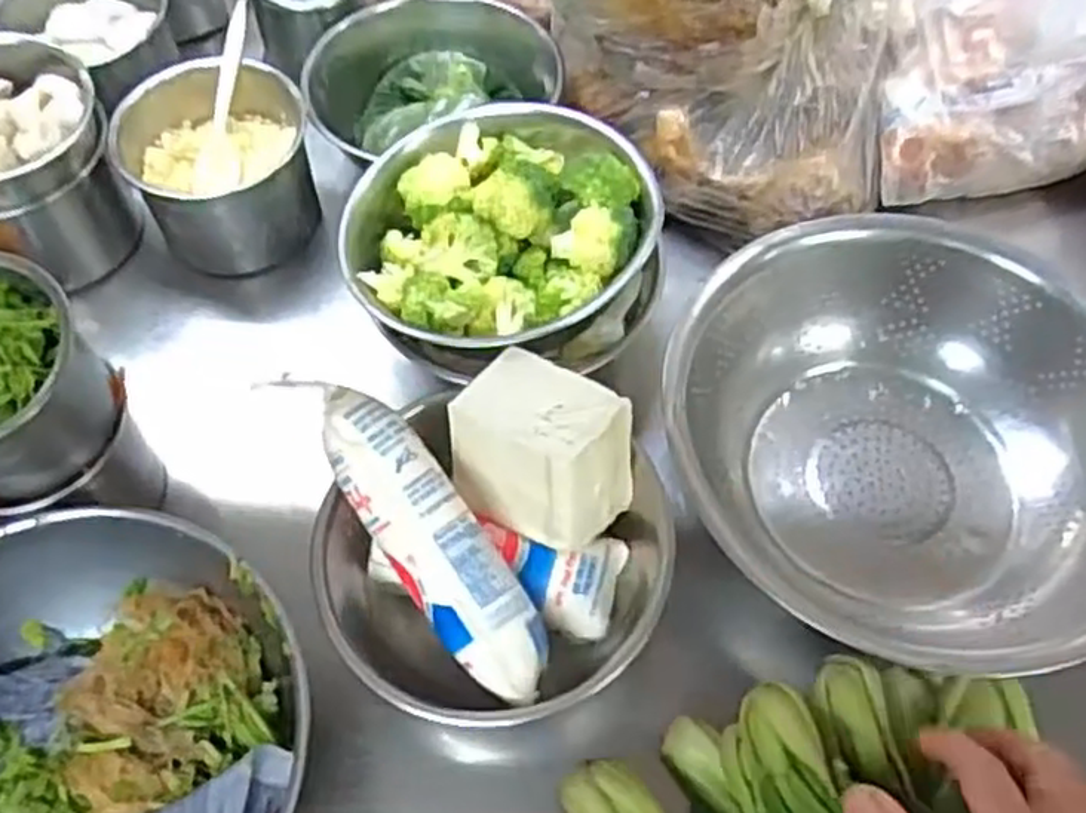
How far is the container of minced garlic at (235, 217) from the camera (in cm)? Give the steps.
Edges: (214, 56), (213, 276)
Physical span ≈ 14.6 cm
Apparent span = √((214 - 213)² + (276 - 56)²) = 220 px
Focal length ≈ 960 px
Distance = focal length × physical span / apparent span = 960 × 14.6 / 220 = 63.7 cm
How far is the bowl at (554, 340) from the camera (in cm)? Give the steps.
Edges: (337, 242), (661, 242)
Physical span ≈ 18.3 cm
Apparent span = 661 - 337 = 324 px
Distance = focal length × physical span / apparent span = 960 × 18.3 / 324 = 54.2 cm
